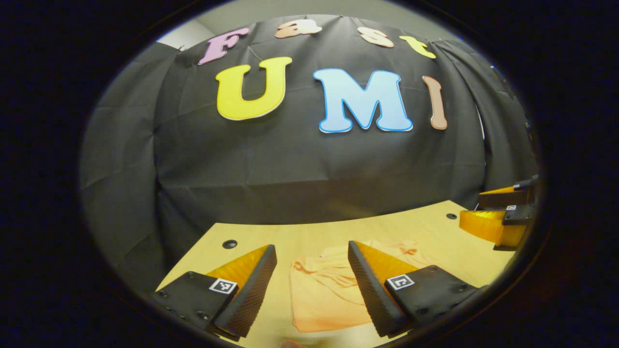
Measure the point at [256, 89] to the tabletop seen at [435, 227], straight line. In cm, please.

Around 97.3 centimeters

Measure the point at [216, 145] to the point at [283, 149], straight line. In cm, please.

Around 30.2 centimeters

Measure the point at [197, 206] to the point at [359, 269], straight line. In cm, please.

Around 78.4 centimeters

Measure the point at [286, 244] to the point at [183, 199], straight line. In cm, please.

Around 61.0 centimeters

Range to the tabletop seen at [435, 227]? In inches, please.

Around 15.8 inches

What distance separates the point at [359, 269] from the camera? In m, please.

Around 0.094 meters

